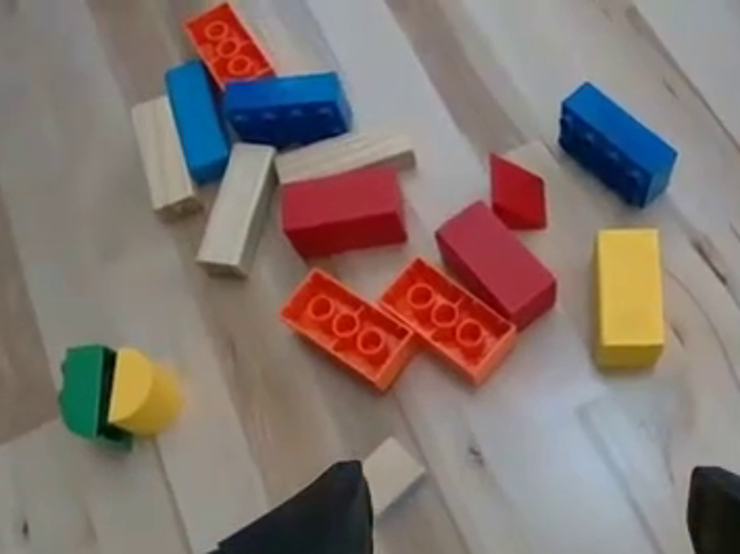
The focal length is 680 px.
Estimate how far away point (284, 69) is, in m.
0.420
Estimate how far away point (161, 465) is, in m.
0.348
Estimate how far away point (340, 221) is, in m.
0.349
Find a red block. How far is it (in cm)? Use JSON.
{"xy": [492, 265], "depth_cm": 33.3}
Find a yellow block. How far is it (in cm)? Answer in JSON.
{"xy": [632, 321], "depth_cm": 31.8}
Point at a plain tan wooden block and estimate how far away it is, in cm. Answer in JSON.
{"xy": [228, 246], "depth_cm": 36.7}
